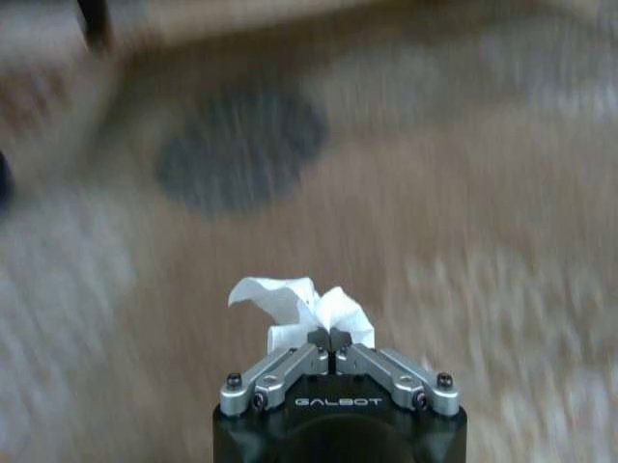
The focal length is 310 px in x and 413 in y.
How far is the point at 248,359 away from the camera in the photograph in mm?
358

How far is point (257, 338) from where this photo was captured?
37.1 centimetres

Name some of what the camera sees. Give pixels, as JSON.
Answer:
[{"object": "trash", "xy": [299, 304]}]

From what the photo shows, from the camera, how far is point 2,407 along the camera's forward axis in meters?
0.345

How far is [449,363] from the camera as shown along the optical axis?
338 mm
